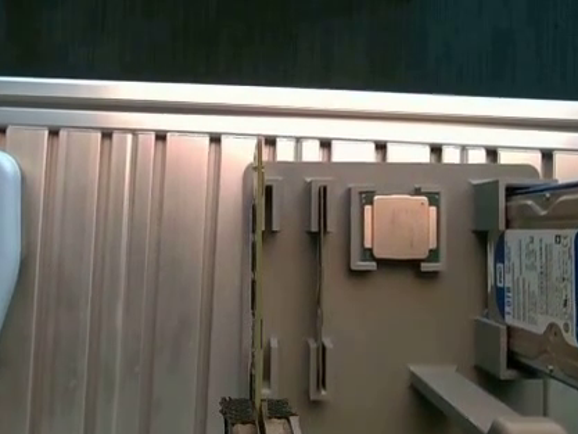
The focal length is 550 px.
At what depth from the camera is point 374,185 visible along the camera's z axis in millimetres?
393

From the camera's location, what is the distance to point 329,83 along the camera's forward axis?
1254 millimetres

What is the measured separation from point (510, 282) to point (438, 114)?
12.9 centimetres

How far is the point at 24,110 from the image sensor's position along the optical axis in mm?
381

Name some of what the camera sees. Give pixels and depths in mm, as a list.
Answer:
- ram [318, 280]: 387 mm
- processor chip [399, 228]: 379 mm
- holder [399, 336]: 391 mm

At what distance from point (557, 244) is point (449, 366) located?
0.128 metres

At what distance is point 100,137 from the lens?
386 millimetres

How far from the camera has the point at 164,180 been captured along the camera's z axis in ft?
1.276

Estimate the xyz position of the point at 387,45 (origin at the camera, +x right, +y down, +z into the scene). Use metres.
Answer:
(0.224, -0.395, 1.271)

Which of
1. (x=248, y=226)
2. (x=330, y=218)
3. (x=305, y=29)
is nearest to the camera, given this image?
(x=330, y=218)

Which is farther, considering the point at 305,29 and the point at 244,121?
the point at 305,29

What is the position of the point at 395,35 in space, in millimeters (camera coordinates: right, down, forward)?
(243, -418, 1275)

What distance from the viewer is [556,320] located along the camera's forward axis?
0.308m

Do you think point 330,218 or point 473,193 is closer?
point 330,218

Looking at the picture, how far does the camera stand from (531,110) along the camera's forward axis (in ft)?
1.349

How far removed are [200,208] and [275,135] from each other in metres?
0.076

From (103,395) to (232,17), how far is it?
1040mm

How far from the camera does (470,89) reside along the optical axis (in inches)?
50.63
